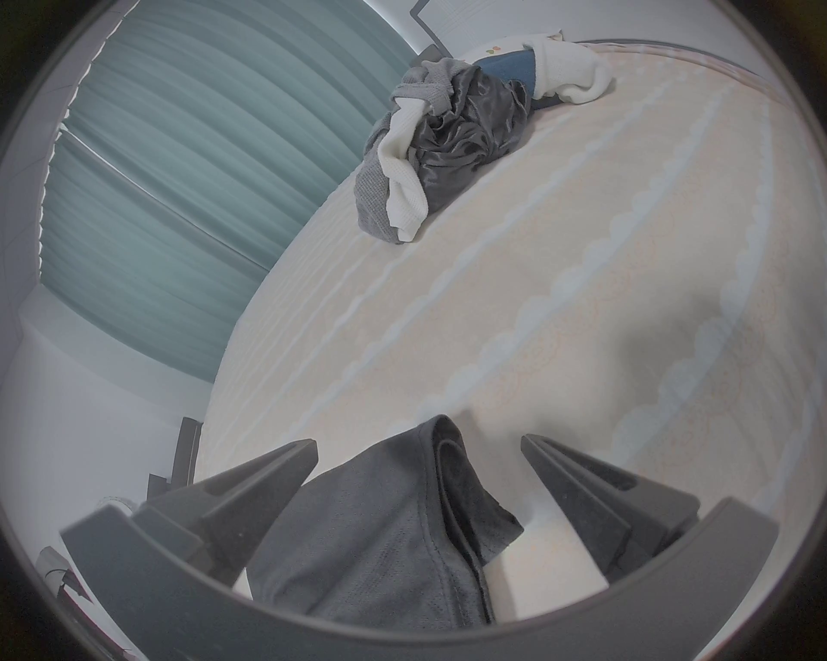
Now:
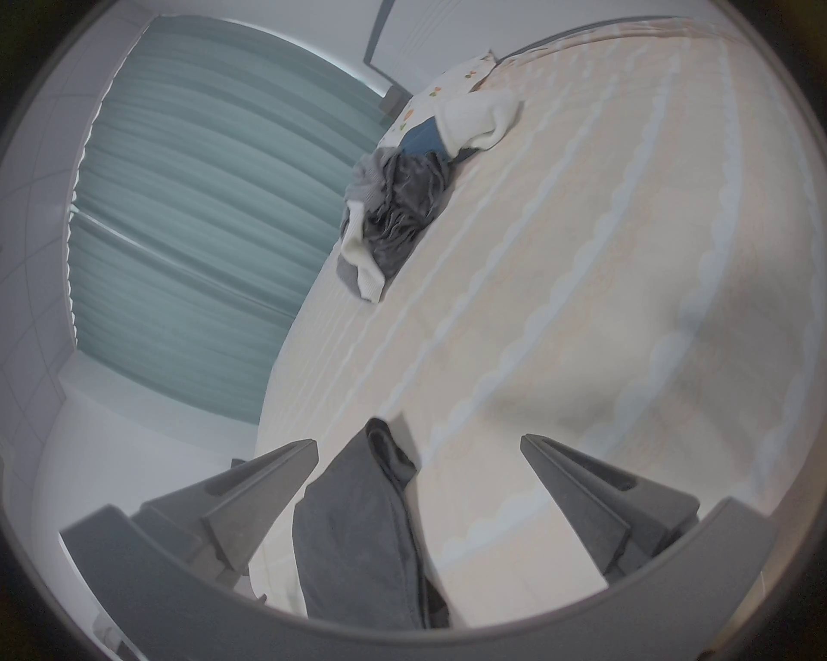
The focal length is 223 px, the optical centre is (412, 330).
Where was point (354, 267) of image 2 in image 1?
[386, 183]
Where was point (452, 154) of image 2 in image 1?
[538, 93]
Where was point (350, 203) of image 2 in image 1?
[402, 100]
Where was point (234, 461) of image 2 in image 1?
[185, 420]
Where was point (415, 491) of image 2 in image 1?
[513, 566]
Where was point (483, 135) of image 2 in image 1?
[577, 87]
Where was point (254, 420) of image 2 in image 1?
[211, 379]
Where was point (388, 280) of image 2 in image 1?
[431, 214]
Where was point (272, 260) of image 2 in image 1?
[257, 204]
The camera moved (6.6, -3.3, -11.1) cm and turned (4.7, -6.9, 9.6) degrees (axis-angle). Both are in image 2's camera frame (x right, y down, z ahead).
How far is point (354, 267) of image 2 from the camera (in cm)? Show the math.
Match in image 1: (386, 183)
Lens distortion: too large to triangulate
Depth ≈ 34.2 cm
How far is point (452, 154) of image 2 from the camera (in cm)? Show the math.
Match in image 1: (538, 93)
Lens distortion: too large to triangulate
Depth ≈ 28.7 cm
